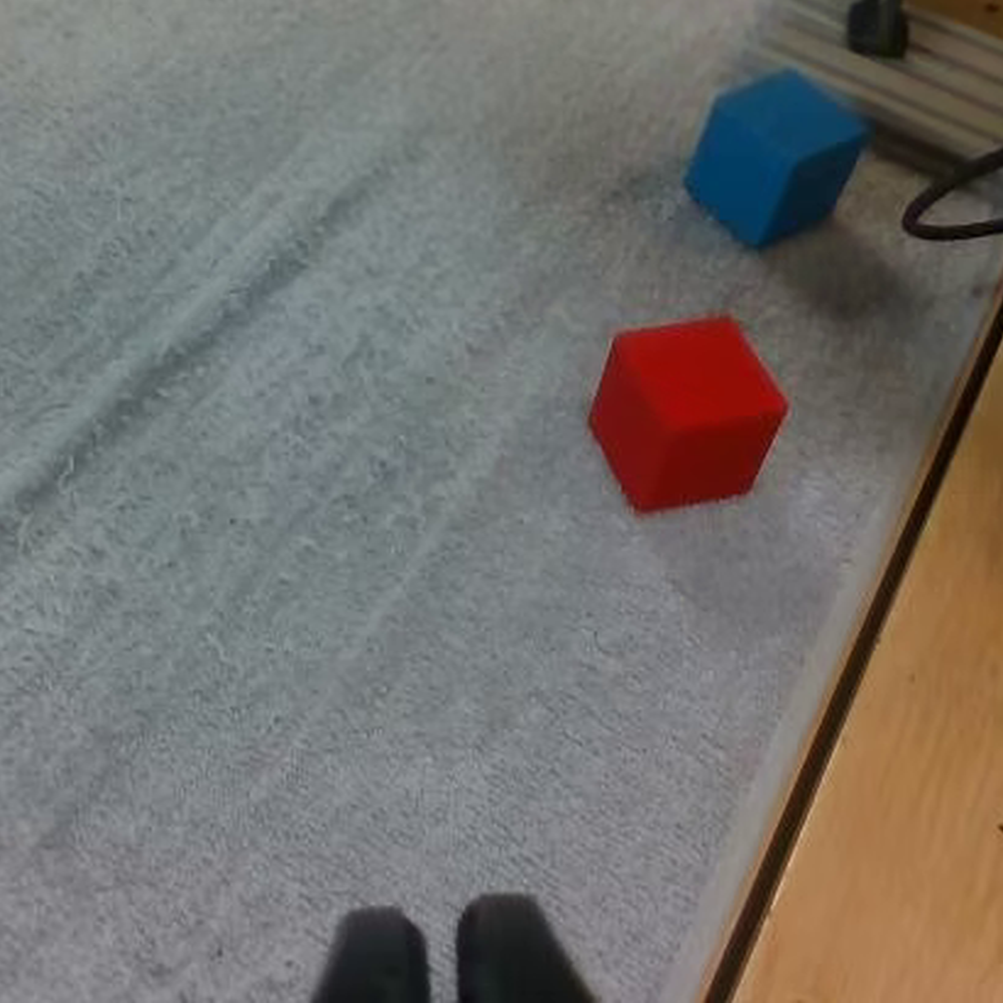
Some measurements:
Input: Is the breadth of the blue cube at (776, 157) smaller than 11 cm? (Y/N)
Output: Y
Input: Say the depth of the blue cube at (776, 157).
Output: 51.1 cm
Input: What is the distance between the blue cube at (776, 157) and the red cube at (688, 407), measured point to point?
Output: 12.9 cm
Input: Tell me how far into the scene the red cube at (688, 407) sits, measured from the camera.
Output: 42.8 cm
